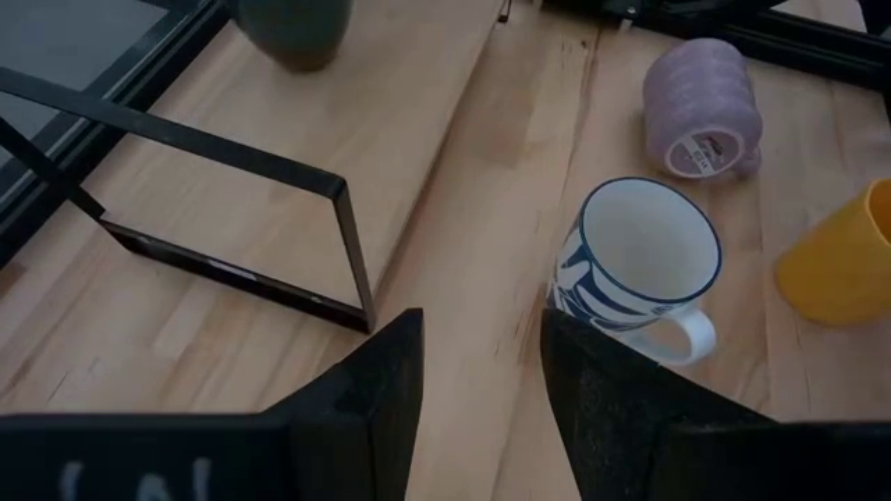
Which side of centre would the white blue-patterned mug appear on in a copy of this photo wrongly mirrored left-to-right twice, left or right?
(A) left
(B) right
-> B
If the gripper swept sideways toward the handle, which of its sides, left or right, would the gripper reach first, as seen from the camera?
(A) right
(B) left
-> B
To slide the black-framed rack located at (x=169, y=132) away from the centre of the photo, which side of it should I push, left or right?
(A) right
(B) left
-> A
